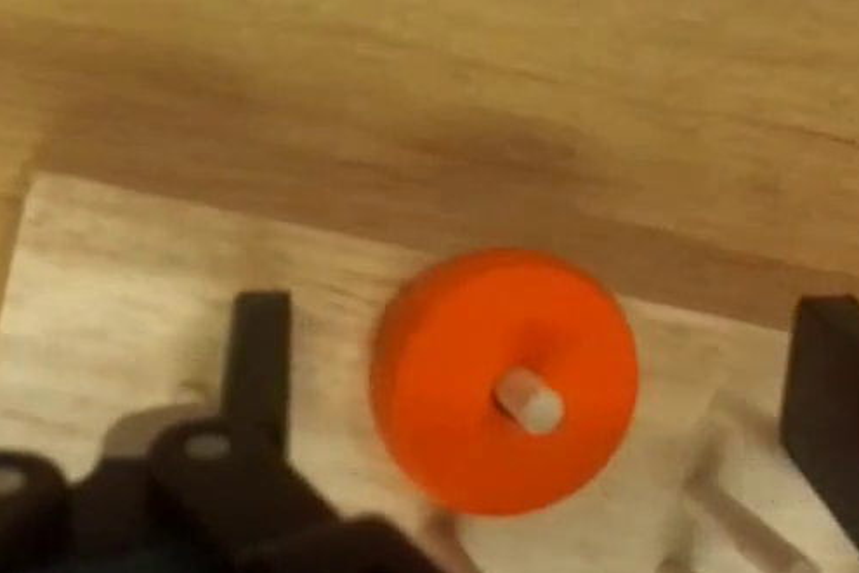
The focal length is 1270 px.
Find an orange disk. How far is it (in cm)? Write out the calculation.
Pixel: (452, 372)
Edges: (379, 436), (629, 324)
Span in pixels = √((629 - 379)² + (436 - 324)²) = 274 px
Real span ≈ 3.6 cm
Distance = focal length · real span / span in pixels = 1270 · 3.6 / 274 = 16.7 cm
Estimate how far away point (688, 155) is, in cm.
19.0
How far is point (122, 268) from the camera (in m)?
0.16
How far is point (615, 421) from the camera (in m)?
0.17
